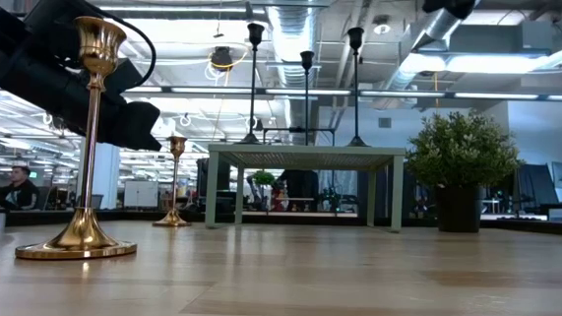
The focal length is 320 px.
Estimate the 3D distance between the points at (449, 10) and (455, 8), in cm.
0.9
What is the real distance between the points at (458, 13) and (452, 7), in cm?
1.4
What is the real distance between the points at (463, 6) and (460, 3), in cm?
0.7
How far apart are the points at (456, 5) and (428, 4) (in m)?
0.12
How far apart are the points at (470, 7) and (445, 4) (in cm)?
8.2
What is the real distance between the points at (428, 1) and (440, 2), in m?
0.02
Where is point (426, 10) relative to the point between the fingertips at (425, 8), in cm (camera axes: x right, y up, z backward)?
0.2, -0.2, -0.1
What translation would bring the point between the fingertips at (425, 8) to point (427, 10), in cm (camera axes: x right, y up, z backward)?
0.3, -0.3, 0.0
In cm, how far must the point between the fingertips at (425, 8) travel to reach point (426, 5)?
0.5
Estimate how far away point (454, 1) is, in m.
0.47
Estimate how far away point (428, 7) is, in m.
0.46
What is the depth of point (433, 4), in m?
0.46
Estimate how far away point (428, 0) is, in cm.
45.8
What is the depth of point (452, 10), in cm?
54.1
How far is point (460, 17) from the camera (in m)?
0.54
